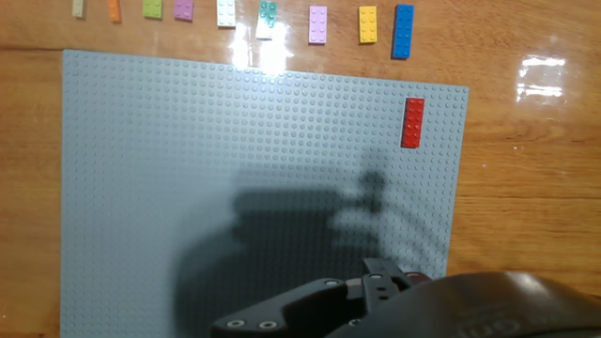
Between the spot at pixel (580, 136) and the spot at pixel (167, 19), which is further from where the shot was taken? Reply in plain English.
Of the two, the spot at pixel (167, 19) and the spot at pixel (580, 136), the farther is the spot at pixel (580, 136).
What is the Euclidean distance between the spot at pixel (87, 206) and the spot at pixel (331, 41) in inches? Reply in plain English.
The distance separating the spot at pixel (87, 206) and the spot at pixel (331, 41) is roughly 10.9 in.
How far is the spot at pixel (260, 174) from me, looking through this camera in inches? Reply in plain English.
From where the picture was taken, the spot at pixel (260, 174) is about 16.3 in away.
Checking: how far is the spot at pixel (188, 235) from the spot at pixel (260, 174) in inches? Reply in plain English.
Straight-line distance, the spot at pixel (188, 235) to the spot at pixel (260, 174): 3.6 in.
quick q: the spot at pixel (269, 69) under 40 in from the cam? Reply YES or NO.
YES
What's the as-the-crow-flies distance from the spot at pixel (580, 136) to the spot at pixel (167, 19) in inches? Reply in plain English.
Measured point to point, the spot at pixel (580, 136) and the spot at pixel (167, 19) are 17.0 in apart.
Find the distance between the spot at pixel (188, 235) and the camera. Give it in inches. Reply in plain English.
The picture puts the spot at pixel (188, 235) at a depth of 16.2 in.
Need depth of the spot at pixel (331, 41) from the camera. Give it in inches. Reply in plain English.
In camera coordinates, the spot at pixel (331, 41) has a depth of 16.1 in.
